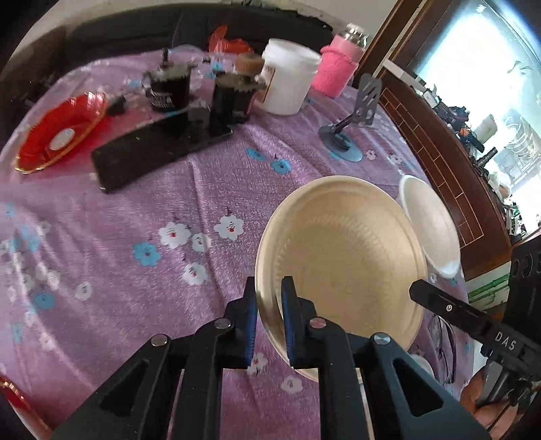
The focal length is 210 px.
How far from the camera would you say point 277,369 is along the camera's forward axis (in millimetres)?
152

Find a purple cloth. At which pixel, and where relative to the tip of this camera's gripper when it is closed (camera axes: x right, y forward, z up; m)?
[202, 189], offset (-0.070, 0.077, 0.075)

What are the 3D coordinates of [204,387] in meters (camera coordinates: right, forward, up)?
(-0.019, 0.045, -0.046)

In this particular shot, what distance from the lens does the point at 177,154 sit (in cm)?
21.2

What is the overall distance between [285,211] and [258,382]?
0.145 meters

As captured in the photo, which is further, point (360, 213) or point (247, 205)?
point (247, 205)

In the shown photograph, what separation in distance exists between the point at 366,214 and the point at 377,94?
23.5 centimetres

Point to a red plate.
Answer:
(57, 135)

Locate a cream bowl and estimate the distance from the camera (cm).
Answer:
[342,267], 15.9 cm

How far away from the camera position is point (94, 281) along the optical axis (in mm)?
134

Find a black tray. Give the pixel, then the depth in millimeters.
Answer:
[158, 149], 208 millimeters

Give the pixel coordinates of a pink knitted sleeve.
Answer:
(338, 68)

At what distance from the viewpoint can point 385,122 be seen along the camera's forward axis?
0.456 metres

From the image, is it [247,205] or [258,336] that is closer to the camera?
[258,336]

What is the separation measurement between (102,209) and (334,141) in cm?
34.8

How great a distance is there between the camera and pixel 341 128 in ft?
1.044

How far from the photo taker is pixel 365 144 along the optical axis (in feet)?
1.161

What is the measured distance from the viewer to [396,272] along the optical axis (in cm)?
15.4

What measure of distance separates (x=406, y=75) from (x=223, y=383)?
4.959 ft

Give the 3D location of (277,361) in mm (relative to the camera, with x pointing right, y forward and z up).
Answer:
(7, 156, -117)

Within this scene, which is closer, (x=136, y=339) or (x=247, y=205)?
(x=136, y=339)

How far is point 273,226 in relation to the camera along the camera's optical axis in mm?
121

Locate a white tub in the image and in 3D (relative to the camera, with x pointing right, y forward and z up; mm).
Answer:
(287,81), at (27, 253, 218)
